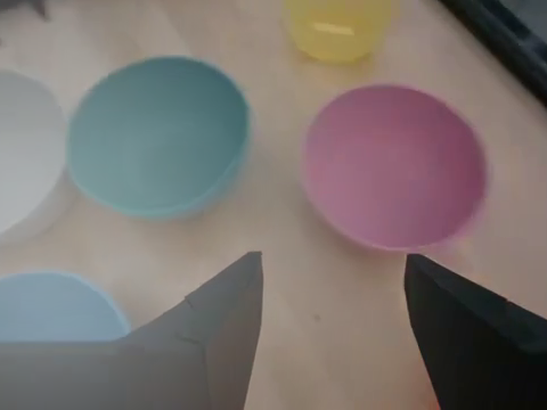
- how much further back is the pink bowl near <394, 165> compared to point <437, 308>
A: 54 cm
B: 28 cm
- B
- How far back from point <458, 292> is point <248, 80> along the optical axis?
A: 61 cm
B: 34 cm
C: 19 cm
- B
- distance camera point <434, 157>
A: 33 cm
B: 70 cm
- A
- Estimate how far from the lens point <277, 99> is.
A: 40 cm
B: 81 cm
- A
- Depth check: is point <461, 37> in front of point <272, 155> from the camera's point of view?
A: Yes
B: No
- B
